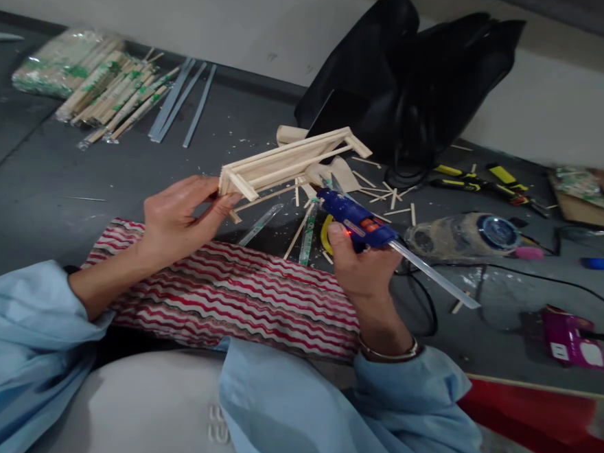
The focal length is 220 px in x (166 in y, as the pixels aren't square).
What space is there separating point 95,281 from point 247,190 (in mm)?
195

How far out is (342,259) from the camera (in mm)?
247

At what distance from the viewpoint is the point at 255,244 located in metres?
0.33

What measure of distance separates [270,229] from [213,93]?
0.39m

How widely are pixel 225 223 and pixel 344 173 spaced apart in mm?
263

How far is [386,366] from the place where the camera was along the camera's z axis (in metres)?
0.30

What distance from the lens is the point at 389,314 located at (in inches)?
11.05

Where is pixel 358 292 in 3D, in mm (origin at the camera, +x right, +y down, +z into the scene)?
(56, 93, 259)

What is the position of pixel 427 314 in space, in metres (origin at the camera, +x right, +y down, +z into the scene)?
(0.193, 0.186, 0.424)

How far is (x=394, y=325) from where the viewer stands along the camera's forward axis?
0.938 feet

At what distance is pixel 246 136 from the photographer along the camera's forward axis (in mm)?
391

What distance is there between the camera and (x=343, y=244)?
0.25m

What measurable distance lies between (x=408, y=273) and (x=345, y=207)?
0.27 metres

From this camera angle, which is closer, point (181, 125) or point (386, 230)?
point (386, 230)

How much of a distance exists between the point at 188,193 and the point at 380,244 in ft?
0.61

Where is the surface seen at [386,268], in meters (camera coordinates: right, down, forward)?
(0.082, 0.055, 0.254)

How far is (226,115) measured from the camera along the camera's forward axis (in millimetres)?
390

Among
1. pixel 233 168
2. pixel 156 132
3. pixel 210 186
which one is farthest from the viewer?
pixel 156 132

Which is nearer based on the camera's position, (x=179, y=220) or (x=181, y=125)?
(x=179, y=220)

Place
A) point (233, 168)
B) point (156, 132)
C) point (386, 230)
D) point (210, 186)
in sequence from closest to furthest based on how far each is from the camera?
point (233, 168), point (210, 186), point (386, 230), point (156, 132)

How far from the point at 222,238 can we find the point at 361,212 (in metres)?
0.20

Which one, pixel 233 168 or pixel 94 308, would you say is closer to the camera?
pixel 233 168

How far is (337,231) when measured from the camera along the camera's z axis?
25.1 centimetres
